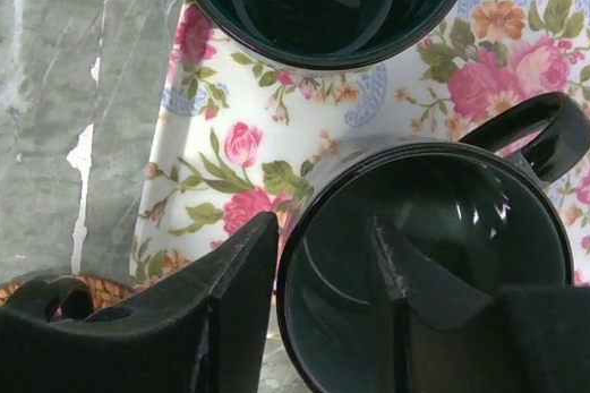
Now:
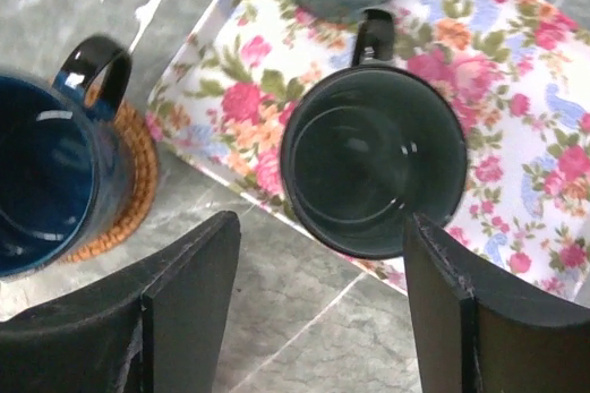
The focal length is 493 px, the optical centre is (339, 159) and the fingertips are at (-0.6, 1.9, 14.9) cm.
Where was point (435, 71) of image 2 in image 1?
[490, 82]
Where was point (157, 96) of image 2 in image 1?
[140, 258]
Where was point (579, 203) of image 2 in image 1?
out of view
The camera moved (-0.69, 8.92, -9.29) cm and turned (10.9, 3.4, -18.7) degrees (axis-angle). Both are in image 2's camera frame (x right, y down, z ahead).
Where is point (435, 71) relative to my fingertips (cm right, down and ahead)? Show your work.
Match in image 1: (490, 82)
Lens distortion: small
With the camera's turn undone = (490, 82) rotated by (-10.9, -3.4, 18.7) degrees = (460, 222)
Disparity in y = 222 - 71 = 151 px
Pixels from centre = 222 - 159 = 63 px
Depth = (focal length * move down - pixels from centre * move ahead) / disparity = (493 * 8.92 - 63 * (-9.29)) / 151 = (4397.56 - (-585.27)) / 151 = 4982.83 / 151 = 33.0 cm
Right of the camera = (x - centre x) * depth / focal length = (435 - 339) * 33.0 / 493 = 6.4 cm
Down from the camera = (y - centre y) * depth / focal length = (71 - 159) * 33.0 / 493 = -5.9 cm
Offset = (right, down, depth) - fingertips = (6.4, -5.9, 33.0) - (-0.6, 1.9, 14.9) = (7.0, -7.8, 18.1) cm
Would the fingertips close on that exact spot? no
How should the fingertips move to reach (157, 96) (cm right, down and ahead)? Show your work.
Match in image 1: (140, 258)
Lens distortion: small
With the camera's turn undone = (140, 258) rotated by (-10.9, -3.4, 18.7) degrees = (56, 282)
Disparity in y = 282 - 96 = 186 px
Pixels from centre = 282 - 159 = 123 px
Depth = (focal length * move down - pixels from centre * move ahead) / disparity = (493 * 8.92 - 123 * (-9.29)) / 186 = (4397.56 - (-1142.67)) / 186 = 5540.23 / 186 = 29.8 cm
Right of the camera = (x - centre x) * depth / focal length = (157 - 339) * 29.8 / 493 = -11.0 cm
Down from the camera = (y - centre y) * depth / focal length = (96 - 159) * 29.8 / 493 = -3.8 cm
Offset = (right, down, depth) - fingertips = (-11.0, -3.8, 29.8) - (-0.6, 1.9, 14.9) = (-10.4, -5.7, 14.9) cm
Would the fingertips close on that exact spot? no
